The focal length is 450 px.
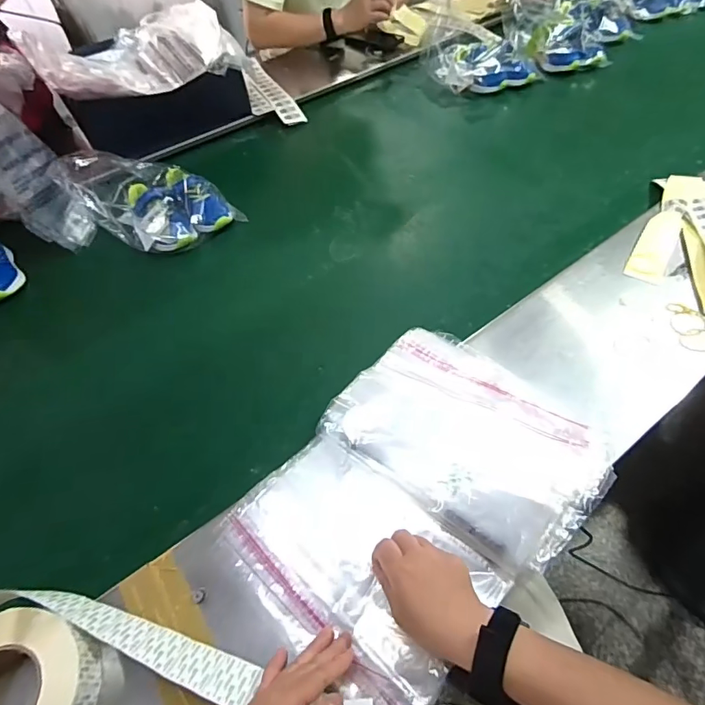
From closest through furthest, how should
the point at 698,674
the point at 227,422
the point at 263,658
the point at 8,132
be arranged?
the point at 263,658, the point at 227,422, the point at 8,132, the point at 698,674

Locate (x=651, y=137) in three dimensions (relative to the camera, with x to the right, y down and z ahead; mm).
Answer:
(648, -465, 965)

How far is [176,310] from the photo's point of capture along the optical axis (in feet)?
2.433

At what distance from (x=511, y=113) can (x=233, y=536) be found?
109.1cm

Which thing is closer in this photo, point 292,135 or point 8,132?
point 8,132

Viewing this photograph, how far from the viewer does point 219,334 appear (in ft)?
2.313

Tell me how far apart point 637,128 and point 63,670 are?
1324mm

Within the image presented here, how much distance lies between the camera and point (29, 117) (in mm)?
940

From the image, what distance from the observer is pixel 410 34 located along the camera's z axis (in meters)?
1.237

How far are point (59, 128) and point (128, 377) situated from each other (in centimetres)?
73.1

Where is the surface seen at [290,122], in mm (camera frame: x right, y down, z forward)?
(-144, -536, 1079)

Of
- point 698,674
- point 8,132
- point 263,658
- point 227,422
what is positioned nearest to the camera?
point 263,658

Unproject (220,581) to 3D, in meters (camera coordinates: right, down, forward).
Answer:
(-0.137, 0.238, 0.476)

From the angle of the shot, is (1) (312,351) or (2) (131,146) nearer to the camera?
(1) (312,351)

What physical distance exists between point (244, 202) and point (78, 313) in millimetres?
357

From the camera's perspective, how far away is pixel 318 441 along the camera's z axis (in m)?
0.554

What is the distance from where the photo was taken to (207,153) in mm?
1022

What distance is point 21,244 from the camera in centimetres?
88.2

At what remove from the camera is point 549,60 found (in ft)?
3.697

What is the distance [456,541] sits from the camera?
471 mm

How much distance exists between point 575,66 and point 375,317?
91.3 cm

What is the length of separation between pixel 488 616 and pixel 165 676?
0.293 meters

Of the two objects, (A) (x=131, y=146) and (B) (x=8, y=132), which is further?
(A) (x=131, y=146)
